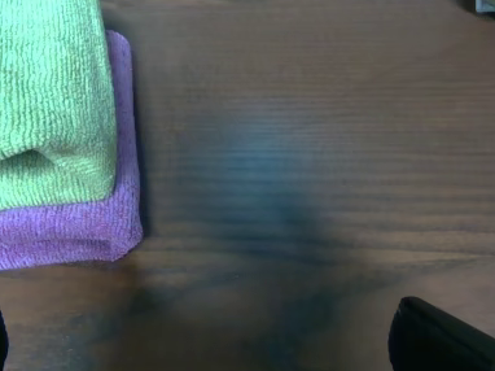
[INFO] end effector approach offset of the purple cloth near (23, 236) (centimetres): 7.0
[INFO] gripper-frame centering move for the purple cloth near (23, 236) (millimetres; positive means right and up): (-66, -26)
